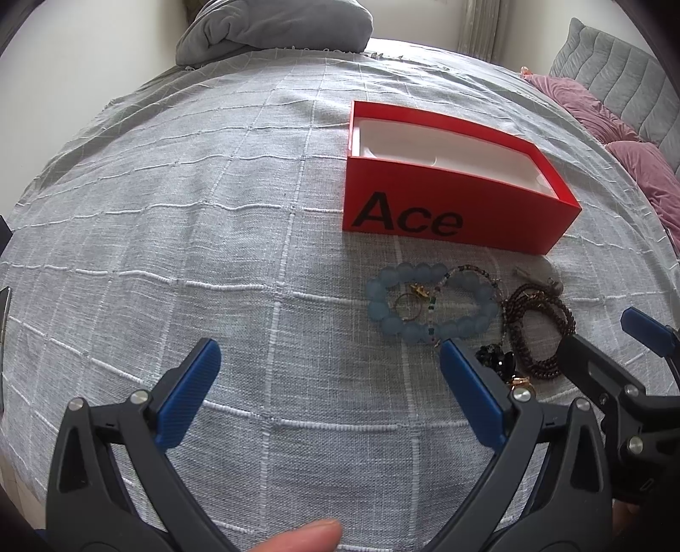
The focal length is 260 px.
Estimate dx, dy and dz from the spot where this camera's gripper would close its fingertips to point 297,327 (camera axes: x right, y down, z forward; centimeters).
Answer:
(-1.7, -0.3, 0.6)

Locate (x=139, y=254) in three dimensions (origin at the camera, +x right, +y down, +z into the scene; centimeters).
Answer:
(-14.6, -0.9, 16.3)

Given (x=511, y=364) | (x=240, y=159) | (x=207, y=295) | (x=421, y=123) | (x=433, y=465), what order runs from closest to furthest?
(x=433, y=465), (x=511, y=364), (x=207, y=295), (x=421, y=123), (x=240, y=159)

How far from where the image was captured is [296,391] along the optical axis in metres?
0.117

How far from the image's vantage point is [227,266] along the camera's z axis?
6.22 inches

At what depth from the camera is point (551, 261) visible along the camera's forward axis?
0.524ft

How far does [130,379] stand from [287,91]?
15.88 inches

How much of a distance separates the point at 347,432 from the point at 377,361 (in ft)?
0.130

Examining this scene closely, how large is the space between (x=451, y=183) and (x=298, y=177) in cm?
12.6

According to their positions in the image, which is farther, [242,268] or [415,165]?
[242,268]

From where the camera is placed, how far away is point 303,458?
0.098 metres

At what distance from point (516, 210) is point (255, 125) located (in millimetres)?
279

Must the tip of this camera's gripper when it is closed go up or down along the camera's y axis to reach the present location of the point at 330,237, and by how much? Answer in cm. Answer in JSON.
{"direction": "up", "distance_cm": 5.4}

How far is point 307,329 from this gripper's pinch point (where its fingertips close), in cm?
1.3

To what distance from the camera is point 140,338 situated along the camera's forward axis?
0.422 ft

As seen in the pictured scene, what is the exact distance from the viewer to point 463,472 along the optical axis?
0.087 meters

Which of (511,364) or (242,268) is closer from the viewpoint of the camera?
(511,364)

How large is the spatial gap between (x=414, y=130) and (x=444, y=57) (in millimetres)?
997

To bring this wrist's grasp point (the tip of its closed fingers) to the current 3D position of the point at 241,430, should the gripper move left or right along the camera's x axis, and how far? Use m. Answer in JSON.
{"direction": "left", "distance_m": 0.043}

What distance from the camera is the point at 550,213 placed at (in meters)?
0.128

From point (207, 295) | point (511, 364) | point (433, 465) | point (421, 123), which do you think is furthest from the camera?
point (421, 123)

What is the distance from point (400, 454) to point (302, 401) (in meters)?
0.055

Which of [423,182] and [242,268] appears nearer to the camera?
[423,182]

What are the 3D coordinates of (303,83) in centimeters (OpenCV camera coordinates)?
(-4.3, -30.5, 35.6)

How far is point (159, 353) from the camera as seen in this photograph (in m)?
0.125

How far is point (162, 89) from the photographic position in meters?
0.382

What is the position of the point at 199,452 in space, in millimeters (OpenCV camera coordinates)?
(-65, 94, 95)
